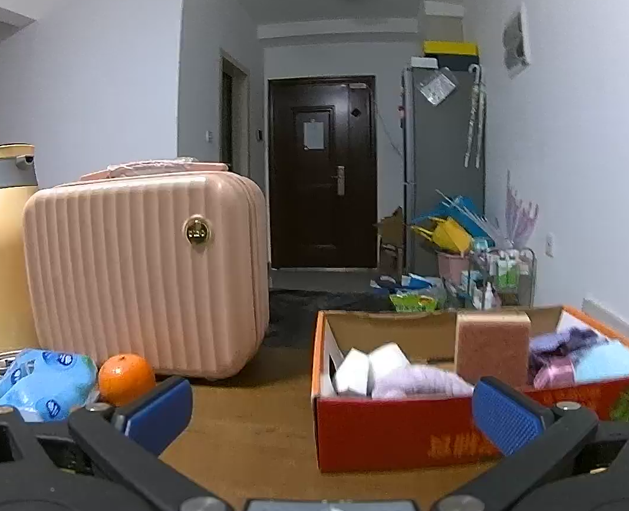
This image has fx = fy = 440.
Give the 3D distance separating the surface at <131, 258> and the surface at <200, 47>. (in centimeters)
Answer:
about 290.6 centimeters
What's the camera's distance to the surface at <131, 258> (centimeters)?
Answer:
about 46.2 centimeters
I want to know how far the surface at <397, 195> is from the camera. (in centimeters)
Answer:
about 473.5 centimeters
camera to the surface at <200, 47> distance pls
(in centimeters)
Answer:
about 286.5 centimeters
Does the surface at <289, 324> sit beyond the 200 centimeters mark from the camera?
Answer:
nope
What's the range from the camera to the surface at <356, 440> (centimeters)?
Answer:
about 31.2 centimeters
